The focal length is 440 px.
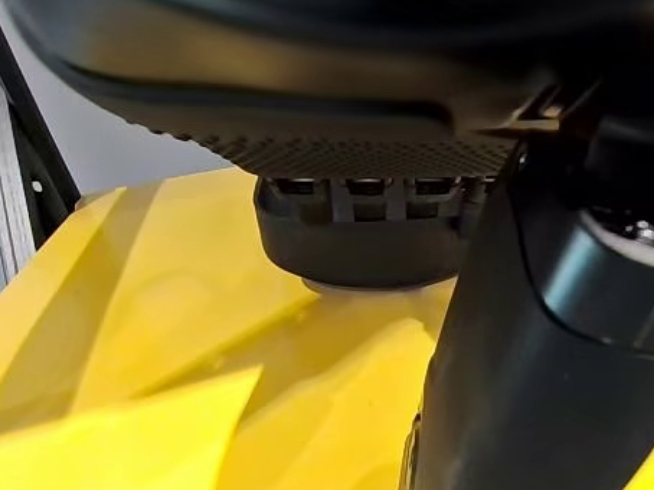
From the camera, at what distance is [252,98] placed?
0.06 meters

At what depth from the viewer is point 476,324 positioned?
6.1 cm

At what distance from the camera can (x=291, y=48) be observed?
5.5 cm

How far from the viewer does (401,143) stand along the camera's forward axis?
0.234 feet

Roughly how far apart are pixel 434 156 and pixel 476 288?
0.089 feet

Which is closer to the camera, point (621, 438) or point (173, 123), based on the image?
point (621, 438)

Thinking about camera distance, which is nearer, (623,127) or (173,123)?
(623,127)

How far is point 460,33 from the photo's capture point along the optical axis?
48 millimetres

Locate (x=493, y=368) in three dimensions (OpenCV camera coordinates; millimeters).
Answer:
(23, 17, 57)

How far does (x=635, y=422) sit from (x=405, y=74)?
0.05 meters

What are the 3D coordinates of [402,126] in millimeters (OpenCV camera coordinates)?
(11, -17, 64)

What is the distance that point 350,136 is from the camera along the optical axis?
0.232 ft

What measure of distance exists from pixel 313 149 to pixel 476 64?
3.6 cm

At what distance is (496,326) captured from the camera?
57 mm

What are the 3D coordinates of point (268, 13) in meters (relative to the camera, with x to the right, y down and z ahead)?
(-0.006, -0.026, 0.052)

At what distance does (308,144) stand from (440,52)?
3.3cm

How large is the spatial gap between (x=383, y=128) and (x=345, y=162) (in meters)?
0.02

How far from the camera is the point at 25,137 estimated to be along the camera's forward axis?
52.5cm

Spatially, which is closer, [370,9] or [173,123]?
[370,9]

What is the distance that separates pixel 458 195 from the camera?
0.14m

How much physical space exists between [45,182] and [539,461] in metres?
0.60
